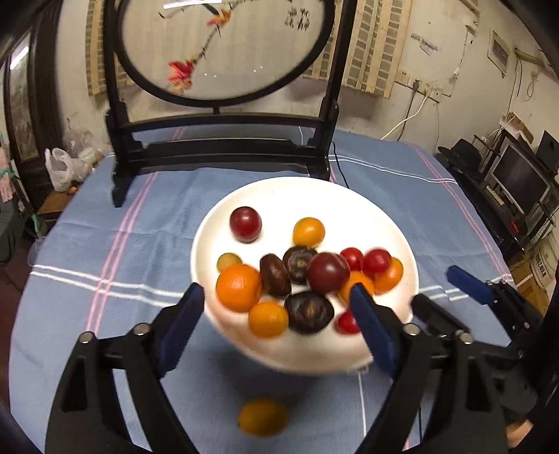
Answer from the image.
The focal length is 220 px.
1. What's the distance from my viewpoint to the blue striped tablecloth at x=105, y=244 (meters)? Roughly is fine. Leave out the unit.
0.22
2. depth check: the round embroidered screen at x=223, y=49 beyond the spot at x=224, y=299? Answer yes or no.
Yes.
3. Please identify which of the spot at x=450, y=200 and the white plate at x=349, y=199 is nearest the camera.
white plate at x=349, y=199
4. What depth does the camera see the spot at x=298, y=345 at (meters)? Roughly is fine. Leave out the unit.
0.18
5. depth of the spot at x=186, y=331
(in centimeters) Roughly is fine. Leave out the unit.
8
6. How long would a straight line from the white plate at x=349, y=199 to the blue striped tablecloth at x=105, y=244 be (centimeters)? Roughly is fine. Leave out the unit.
35
